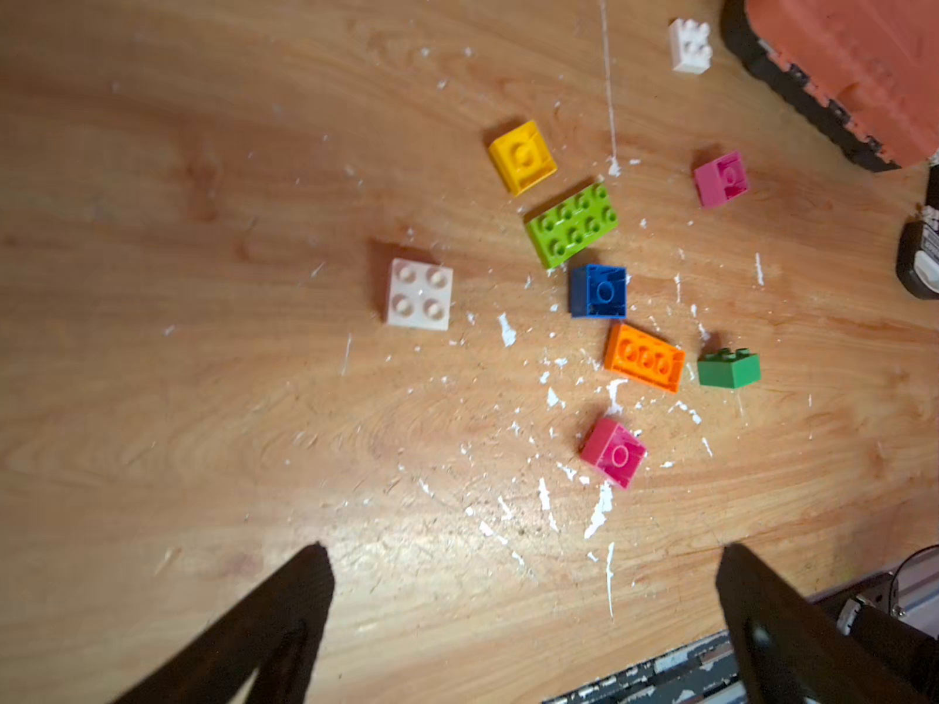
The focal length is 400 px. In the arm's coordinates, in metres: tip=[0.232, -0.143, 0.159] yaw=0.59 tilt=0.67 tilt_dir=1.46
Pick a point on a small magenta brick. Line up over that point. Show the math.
Small magenta brick: pixel (611, 450)
Spot straight below the gripper: (407, 442)
Error right in the image ≈ 0.126 m
Error up in the image ≈ -0.013 m
Image right, in the arm's axes = (cos(yaw), sin(yaw)) = (cos(0.59), sin(0.59)) = (0.831, 0.556)
Image up, in the arm's axes = (-sin(yaw), cos(yaw)) = (-0.556, 0.831)
Move = error right * image right + error up * image up = 0.126 * (0.831, 0.556) + (-0.013) * (-0.556, 0.831) = (0.112, 0.059) m
Target = tip + move = (0.232, -0.143) + (0.112, 0.059) = (0.344, -0.084) m
Distance to move = sqrt(0.112^2 + 0.059^2) = 0.127 m
Lined up to begin with (within 0.02 m)? 0.127 >= 0.02, so no
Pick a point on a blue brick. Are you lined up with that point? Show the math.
Blue brick: pixel (595, 282)
Spot straight below the gripper: (407, 442)
Error right in the image ≈ 0.122 m
Error up in the image ≈ 0.091 m
Image right, in the arm's axes = (cos(yaw), sin(yaw)) = (cos(0.59), sin(0.59)) = (0.831, 0.556)
Image up, in the arm's axes = (-sin(yaw), cos(yaw)) = (-0.556, 0.831)
Move = error right * image right + error up * image up = 0.122 * (0.831, 0.556) + 0.091 * (-0.556, 0.831) = (0.051, 0.143) m
Target = tip + move = (0.232, -0.143) + (0.051, 0.143) = (0.283, 0.000) m
Distance to move = sqrt(0.051^2 + 0.143^2) = 0.152 m
Lined up (within 0.02 m)? 0.152 >= 0.02, so no
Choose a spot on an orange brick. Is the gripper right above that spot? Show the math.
Orange brick: pixel (642, 358)
Spot straight below the gripper: (407, 442)
Error right in the image ≈ 0.161 m
Error up in the image ≈ 0.043 m
Image right, in the arm's axes = (cos(yaw), sin(yaw)) = (cos(0.59), sin(0.59)) = (0.831, 0.556)
Image up, in the arm's axes = (-sin(yaw), cos(yaw)) = (-0.556, 0.831)
Move = error right * image right + error up * image up = 0.161 * (0.831, 0.556) + 0.043 * (-0.556, 0.831) = (0.110, 0.125) m
Target = tip + move = (0.232, -0.143) + (0.110, 0.125) = (0.342, -0.018) m
Distance to move = sqrt(0.110^2 + 0.125^2) = 0.167 m
Lined up (within 0.02 m)? 0.167 >= 0.02, so no
